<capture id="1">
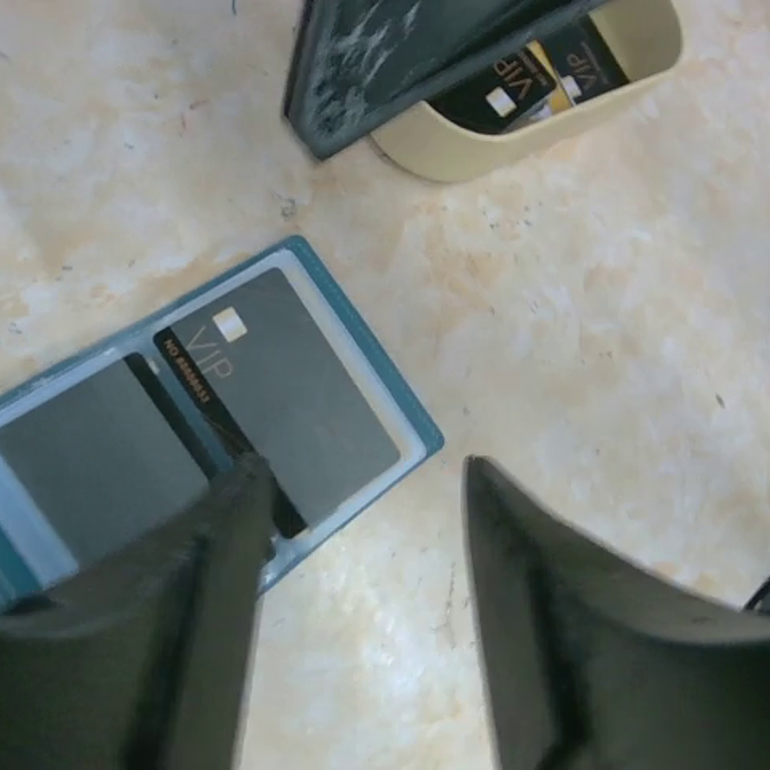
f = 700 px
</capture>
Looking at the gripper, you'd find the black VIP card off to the left in this shot.
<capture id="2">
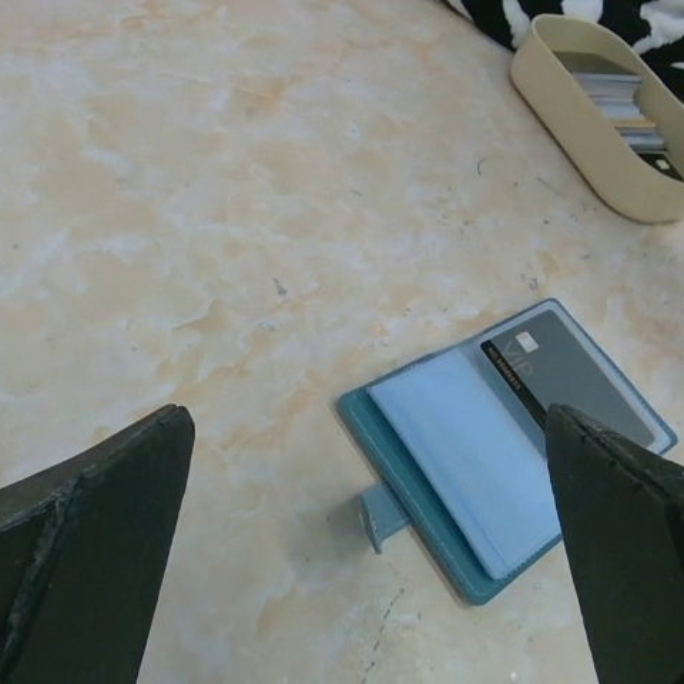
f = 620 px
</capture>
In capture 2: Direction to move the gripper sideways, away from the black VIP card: left.
